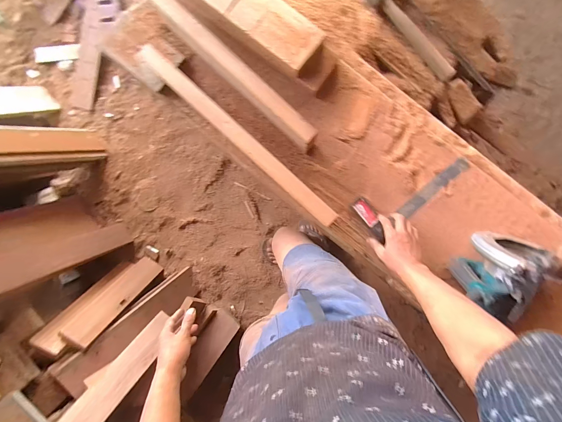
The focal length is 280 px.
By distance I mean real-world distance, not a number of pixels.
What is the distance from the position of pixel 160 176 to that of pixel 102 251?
0.43 m

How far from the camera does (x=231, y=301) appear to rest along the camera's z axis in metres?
1.38

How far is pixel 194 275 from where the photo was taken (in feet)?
4.47

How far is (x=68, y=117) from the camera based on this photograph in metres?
1.32

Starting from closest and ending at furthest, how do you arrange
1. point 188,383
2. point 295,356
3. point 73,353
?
point 295,356 < point 73,353 < point 188,383

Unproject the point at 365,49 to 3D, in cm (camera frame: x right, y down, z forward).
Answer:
(23.3, -44.4, 74.4)

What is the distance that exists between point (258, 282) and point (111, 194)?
0.84 m

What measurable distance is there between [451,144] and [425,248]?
280mm

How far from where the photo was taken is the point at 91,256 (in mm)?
1284

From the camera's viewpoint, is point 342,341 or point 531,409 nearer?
point 531,409

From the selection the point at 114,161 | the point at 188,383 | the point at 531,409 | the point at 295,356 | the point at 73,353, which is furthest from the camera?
the point at 114,161

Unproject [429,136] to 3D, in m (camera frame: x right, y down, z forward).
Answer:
(0.383, -0.193, 0.696)

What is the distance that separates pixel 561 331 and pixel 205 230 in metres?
1.31

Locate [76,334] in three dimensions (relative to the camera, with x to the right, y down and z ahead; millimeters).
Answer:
(-723, 435, 1018)

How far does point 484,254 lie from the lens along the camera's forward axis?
0.57 metres

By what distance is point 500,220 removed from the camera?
0.69 m

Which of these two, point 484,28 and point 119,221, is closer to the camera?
point 484,28

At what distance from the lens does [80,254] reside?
126.8cm

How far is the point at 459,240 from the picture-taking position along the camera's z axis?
0.70 metres

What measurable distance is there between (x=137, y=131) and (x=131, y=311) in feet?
2.72

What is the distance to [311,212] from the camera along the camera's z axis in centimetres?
62.6

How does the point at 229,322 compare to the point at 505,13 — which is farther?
the point at 505,13

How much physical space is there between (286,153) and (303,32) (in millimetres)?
278
